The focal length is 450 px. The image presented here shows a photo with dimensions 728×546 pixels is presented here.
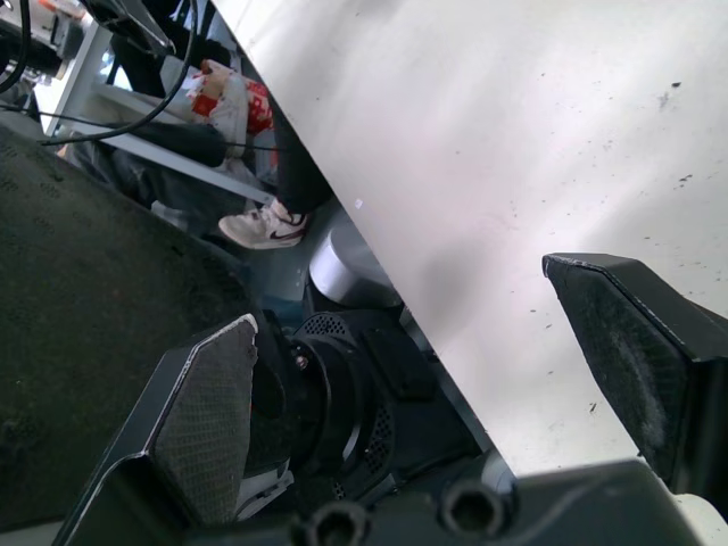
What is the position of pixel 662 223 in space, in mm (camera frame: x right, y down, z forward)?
(104, -17, 154)

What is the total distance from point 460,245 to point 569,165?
0.06m

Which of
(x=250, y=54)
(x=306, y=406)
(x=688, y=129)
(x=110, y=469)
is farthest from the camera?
(x=250, y=54)

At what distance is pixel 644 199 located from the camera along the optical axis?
0.526ft

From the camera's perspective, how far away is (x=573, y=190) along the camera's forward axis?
0.18m

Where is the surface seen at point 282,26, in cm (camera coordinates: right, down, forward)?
(-7.6, -22.3, 39.9)

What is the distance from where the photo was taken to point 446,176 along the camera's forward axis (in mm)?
217

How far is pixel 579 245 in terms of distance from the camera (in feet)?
0.55

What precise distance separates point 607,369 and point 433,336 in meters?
0.14

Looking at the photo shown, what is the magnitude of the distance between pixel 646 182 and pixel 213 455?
168mm

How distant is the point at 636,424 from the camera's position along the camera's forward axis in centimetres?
7.5

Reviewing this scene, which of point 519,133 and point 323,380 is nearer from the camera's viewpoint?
point 519,133

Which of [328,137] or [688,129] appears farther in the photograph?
[328,137]

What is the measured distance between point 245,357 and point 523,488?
0.224 feet

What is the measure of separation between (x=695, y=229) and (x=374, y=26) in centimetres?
23.7

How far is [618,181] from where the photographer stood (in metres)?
0.17

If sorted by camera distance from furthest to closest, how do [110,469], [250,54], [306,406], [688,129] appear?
[250,54] > [306,406] > [688,129] > [110,469]

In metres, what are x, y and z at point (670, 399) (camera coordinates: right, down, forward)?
(0.045, 0.019, 0.064)

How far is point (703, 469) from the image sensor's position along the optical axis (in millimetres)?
64

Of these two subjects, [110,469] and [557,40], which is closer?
[110,469]

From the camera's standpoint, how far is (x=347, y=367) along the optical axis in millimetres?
322

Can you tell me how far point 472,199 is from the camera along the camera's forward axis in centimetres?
20.4

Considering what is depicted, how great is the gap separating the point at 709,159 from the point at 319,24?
0.28 meters
